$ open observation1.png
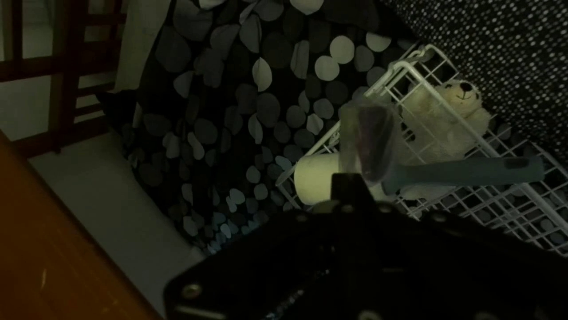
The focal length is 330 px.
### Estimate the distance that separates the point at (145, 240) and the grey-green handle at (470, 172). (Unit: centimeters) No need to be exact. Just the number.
123

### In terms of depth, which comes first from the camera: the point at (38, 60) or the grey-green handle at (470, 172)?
grey-green handle at (470, 172)

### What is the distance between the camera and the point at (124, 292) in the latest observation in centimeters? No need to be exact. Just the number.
15

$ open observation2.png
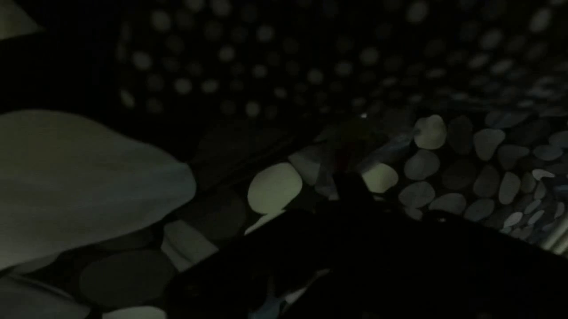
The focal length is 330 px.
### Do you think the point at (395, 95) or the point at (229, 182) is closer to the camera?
point at (395, 95)

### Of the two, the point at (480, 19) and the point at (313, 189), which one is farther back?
point at (313, 189)

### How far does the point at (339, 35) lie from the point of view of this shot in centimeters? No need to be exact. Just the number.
7

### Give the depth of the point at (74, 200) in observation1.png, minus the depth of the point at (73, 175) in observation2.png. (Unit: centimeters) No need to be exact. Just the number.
107

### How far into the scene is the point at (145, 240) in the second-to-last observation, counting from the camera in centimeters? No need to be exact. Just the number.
126

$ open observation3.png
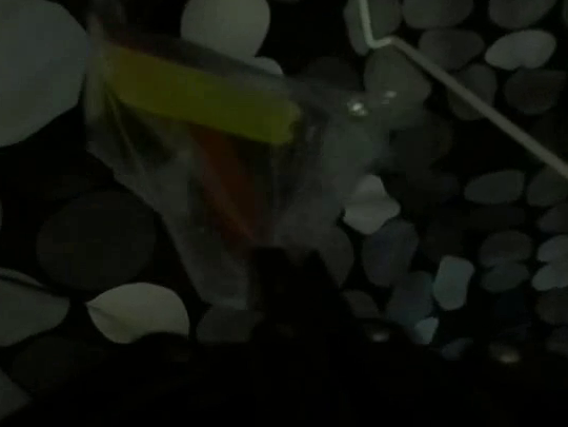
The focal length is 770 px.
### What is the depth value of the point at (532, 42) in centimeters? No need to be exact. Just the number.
55

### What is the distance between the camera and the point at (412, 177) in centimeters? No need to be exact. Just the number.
58

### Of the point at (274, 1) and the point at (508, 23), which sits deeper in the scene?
point at (508, 23)

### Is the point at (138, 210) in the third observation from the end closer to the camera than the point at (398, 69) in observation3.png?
No

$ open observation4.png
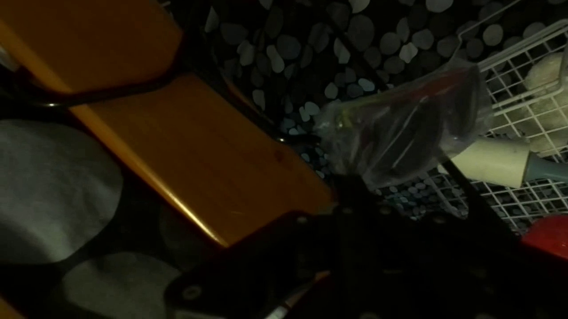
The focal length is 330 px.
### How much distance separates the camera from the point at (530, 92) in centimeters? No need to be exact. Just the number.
53

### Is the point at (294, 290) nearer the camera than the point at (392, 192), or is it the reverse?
point at (294, 290)

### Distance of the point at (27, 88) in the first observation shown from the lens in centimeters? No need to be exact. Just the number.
106

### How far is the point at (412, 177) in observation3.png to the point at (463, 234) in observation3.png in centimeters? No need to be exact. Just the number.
8

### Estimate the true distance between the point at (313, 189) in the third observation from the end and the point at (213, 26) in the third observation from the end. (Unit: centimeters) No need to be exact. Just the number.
27

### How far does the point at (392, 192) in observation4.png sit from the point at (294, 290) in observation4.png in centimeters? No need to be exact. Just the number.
109

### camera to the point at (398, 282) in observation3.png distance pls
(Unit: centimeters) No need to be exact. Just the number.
61

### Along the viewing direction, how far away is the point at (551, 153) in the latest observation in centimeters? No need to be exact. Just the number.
56

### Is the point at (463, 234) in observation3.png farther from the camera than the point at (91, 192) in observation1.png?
No

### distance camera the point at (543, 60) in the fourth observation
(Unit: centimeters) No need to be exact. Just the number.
52

